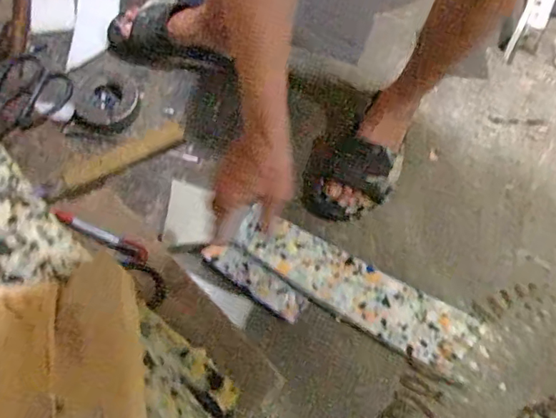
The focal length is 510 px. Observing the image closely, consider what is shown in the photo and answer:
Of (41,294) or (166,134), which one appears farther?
(166,134)

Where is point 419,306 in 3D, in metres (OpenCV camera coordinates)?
(0.213, 0.147, 0.760)

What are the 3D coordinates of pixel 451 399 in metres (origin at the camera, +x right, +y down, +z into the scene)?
(0.248, 0.272, 0.724)

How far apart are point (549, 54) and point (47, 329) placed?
0.98m

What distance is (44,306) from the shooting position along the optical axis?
1.325ft

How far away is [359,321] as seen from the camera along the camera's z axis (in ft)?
2.44

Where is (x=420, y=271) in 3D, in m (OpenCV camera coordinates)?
(0.230, 0.101, 0.816)

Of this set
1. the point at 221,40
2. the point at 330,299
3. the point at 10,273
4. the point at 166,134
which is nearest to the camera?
the point at 10,273

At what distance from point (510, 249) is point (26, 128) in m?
0.75

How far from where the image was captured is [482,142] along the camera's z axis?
35.58 inches

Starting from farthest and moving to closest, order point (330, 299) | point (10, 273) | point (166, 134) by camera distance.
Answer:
1. point (330, 299)
2. point (166, 134)
3. point (10, 273)

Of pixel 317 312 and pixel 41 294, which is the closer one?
pixel 41 294

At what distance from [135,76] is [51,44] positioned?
0.18 meters

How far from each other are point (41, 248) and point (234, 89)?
0.49 m

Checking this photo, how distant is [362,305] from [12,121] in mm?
551

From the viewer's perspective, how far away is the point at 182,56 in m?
0.90

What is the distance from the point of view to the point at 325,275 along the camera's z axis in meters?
0.77

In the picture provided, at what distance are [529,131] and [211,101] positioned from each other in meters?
0.57

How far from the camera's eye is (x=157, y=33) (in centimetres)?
91.3

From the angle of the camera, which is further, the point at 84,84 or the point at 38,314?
the point at 84,84

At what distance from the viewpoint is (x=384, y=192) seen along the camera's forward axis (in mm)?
825

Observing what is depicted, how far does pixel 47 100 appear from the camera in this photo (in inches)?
27.20

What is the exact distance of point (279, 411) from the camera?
0.74 m
